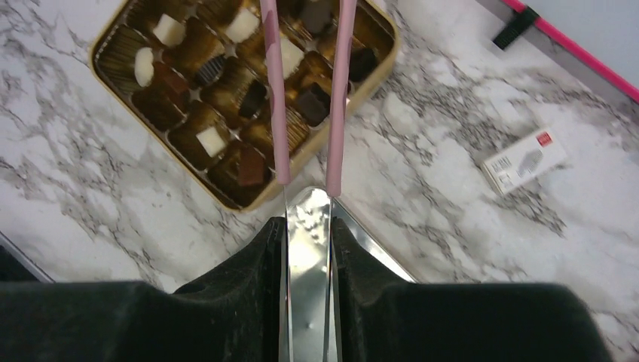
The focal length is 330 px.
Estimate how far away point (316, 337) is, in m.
0.310
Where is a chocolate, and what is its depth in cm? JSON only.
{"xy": [254, 99], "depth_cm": 26.4}
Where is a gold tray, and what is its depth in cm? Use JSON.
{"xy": [174, 121], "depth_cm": 26.8}
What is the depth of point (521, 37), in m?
0.257
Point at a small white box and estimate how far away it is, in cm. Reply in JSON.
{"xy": [536, 154], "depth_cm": 25.0}
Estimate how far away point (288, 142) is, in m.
0.265
